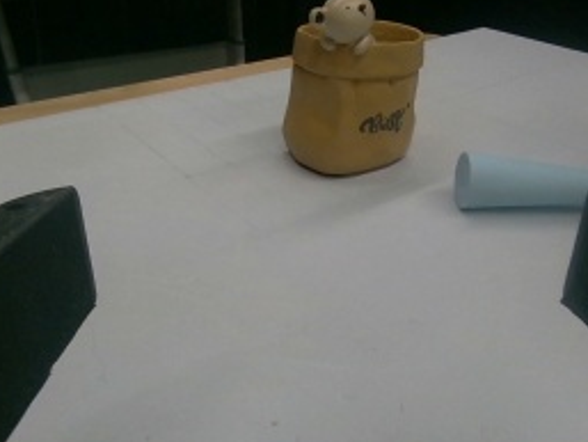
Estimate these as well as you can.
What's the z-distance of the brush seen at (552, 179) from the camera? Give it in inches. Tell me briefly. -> Looking through the camera, the brush seen at (552, 179) is about 10.6 in away.
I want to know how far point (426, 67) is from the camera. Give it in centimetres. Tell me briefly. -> Point (426, 67) is at a depth of 51.4 cm.
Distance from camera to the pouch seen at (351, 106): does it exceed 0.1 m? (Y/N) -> Y
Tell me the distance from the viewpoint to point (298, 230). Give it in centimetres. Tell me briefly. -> In this image, the depth of point (298, 230) is roughly 25.6 cm.
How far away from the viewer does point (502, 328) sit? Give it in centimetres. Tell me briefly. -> In this image, the depth of point (502, 328) is roughly 19.7 cm.
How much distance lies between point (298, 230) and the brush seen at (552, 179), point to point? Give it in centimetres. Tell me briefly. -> The distance separating point (298, 230) and the brush seen at (552, 179) is roughly 14.2 cm.
